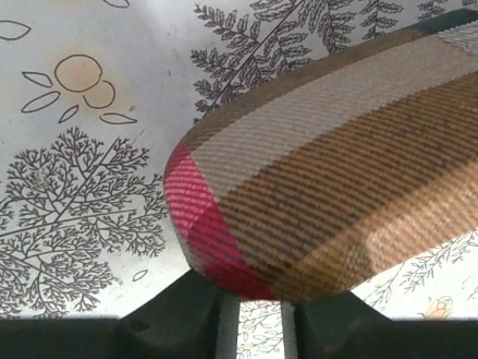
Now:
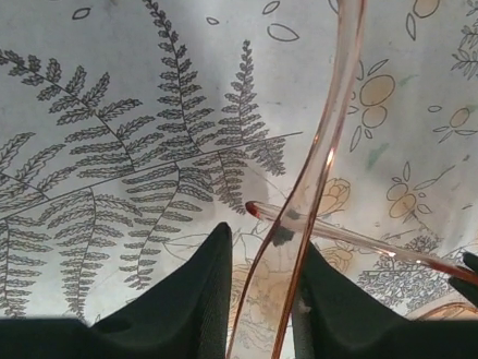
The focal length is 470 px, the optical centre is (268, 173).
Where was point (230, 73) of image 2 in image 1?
out of view
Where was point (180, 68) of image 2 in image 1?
out of view
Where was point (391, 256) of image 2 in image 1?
out of view
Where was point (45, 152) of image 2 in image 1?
out of view
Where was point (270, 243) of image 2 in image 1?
out of view
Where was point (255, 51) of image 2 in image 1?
out of view
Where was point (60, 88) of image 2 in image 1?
out of view
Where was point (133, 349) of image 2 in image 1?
on the gripper
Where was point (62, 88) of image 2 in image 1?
out of view
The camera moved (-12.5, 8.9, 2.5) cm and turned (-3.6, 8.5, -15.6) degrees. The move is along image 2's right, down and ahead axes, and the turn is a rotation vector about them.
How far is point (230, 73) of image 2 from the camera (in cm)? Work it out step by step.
In image 1: out of view, so can't triangulate
Estimated depth ≈ 12.9 cm
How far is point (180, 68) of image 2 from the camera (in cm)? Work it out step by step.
In image 1: out of view, so can't triangulate
Estimated depth ≈ 12.3 cm
